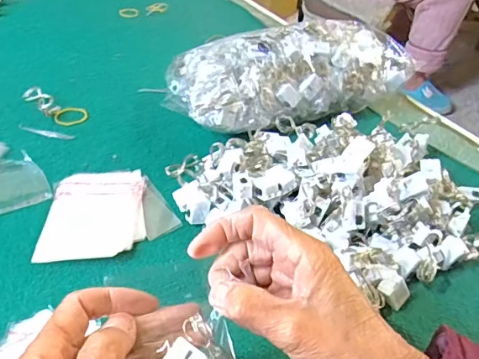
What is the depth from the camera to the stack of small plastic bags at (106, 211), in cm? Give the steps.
Edge pixels: (39, 236), (181, 224)
Real size across the line of sight ~ 13.5 cm
Size in pixels = sqrt((181 - 39)**2 + (236 - 224)**2) = 143 px
Focal length ~ 470 px
Depth = focal length * real size / size in pixels = 470 * 13.5 / 143 = 44.4 cm
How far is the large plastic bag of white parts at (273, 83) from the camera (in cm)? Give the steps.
Edge pixels: (164, 102), (406, 54)
Real size across the line of sight ~ 30.1 cm
Size in pixels = sqrt((406 - 164)**2 + (102 - 54)**2) = 247 px
Depth = focal length * real size / size in pixels = 470 * 30.1 / 247 = 57.3 cm
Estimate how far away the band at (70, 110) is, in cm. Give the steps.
Edge pixels: (53, 120), (88, 112)
Real size across the line of sight ~ 4.3 cm
Size in pixels = sqrt((88 - 53)**2 + (120 - 112)**2) = 36 px
Depth = focal length * real size / size in pixels = 470 * 4.3 / 36 = 56.1 cm
